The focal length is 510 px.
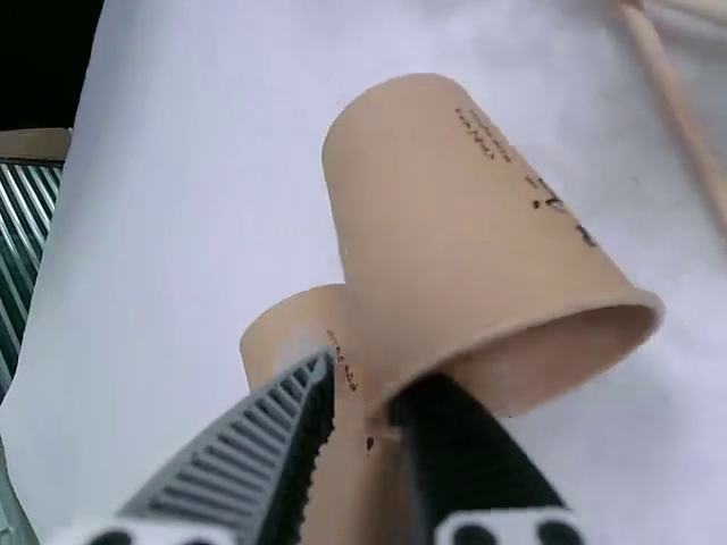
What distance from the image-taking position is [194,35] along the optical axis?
0.275 meters

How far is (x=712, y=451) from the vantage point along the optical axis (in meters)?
0.140

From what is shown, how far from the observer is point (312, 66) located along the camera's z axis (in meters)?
0.223

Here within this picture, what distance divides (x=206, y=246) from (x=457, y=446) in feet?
0.729

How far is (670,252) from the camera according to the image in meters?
0.143

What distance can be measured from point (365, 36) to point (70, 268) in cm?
31.8

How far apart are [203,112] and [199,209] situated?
2.04 inches

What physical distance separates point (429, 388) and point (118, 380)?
320 mm

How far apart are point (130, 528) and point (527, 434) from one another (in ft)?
0.441

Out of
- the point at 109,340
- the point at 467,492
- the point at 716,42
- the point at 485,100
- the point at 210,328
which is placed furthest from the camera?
the point at 109,340

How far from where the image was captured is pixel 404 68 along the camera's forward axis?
19.3cm

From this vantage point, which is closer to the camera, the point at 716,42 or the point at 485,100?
the point at 716,42

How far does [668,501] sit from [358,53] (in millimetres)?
188

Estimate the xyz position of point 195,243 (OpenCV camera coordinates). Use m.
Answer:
(-0.096, -0.017, 0.291)

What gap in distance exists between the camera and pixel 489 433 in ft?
0.327

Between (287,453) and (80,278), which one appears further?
(80,278)

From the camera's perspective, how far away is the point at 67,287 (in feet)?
1.344

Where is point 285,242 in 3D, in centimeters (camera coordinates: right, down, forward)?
(-3.8, -1.5, 24.3)

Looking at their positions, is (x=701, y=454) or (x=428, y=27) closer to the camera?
(x=701, y=454)

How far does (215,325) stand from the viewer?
0.938 ft

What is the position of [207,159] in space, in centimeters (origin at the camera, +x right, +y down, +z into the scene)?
(-8.5, -6.2, 27.8)

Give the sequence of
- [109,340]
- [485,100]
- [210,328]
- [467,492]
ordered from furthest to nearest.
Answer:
[109,340], [210,328], [485,100], [467,492]

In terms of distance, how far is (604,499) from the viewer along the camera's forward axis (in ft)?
0.523
